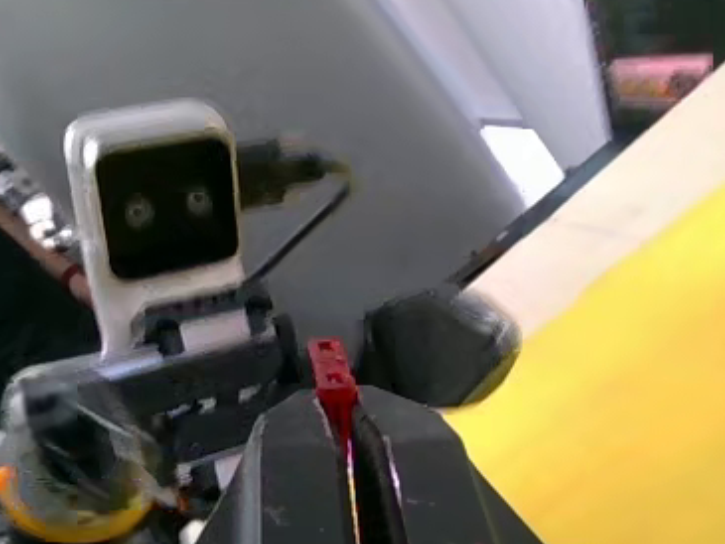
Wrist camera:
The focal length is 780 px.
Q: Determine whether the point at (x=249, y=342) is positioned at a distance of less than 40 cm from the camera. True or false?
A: true
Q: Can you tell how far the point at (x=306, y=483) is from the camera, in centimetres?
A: 7.0 cm
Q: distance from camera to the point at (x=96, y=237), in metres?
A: 0.221 m
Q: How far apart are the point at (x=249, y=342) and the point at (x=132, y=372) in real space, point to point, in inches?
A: 1.3 in
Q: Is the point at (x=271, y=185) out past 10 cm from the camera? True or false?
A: true
